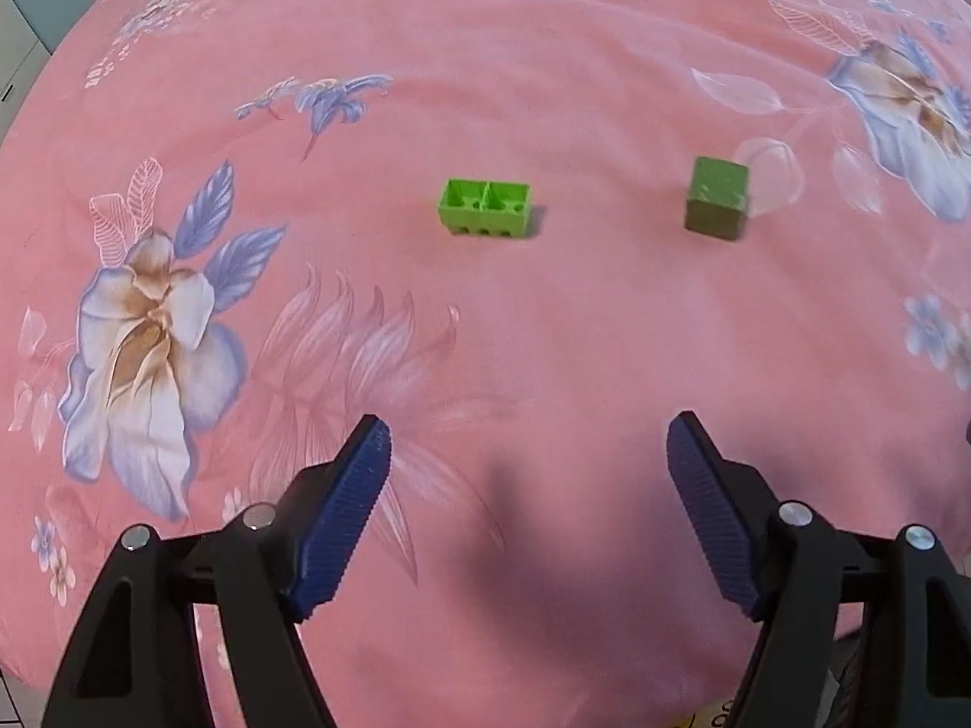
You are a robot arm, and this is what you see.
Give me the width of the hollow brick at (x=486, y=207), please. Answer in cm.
~3 centimeters.

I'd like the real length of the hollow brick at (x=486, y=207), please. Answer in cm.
~5 centimeters.

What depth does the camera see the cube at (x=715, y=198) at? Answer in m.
~0.21 meters.

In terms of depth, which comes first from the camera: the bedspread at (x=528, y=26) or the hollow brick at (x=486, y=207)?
The hollow brick.

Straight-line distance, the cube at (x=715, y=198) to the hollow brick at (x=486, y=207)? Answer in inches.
~4 inches.

